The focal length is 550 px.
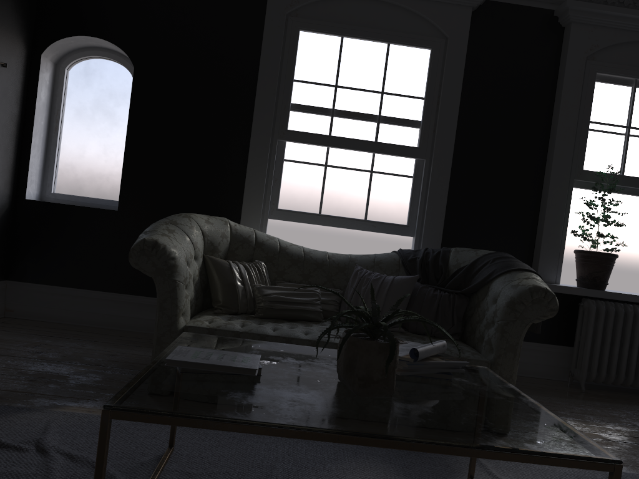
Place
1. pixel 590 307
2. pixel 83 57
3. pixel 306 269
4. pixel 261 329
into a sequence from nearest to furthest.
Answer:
pixel 261 329, pixel 306 269, pixel 590 307, pixel 83 57

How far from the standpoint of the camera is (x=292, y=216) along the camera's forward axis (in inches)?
200

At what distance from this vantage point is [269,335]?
353cm

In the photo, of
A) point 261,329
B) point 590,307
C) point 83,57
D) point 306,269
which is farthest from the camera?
point 83,57

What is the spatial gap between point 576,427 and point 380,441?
287 centimetres

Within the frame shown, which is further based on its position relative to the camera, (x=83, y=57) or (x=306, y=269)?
(x=83, y=57)

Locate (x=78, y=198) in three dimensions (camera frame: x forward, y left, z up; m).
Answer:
(5.33, 2.32, 0.50)

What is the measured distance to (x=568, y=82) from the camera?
5.08 meters

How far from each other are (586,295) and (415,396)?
12.1ft

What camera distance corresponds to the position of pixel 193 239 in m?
3.94

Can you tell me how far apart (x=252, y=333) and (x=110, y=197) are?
2674mm

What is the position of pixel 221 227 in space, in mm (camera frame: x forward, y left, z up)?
(4313, 761, 181)

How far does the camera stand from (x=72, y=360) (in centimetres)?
389

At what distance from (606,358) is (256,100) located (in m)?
3.89

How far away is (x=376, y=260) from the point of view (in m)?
4.58

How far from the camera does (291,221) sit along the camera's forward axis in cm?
508

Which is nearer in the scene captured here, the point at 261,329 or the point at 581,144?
the point at 261,329

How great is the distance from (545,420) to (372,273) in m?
2.54

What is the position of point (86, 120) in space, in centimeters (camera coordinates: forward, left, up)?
(535, 225, 126)

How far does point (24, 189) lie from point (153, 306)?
1568mm

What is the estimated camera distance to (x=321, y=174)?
5108 mm

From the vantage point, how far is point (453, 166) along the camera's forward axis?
5197mm

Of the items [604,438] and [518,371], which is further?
[518,371]
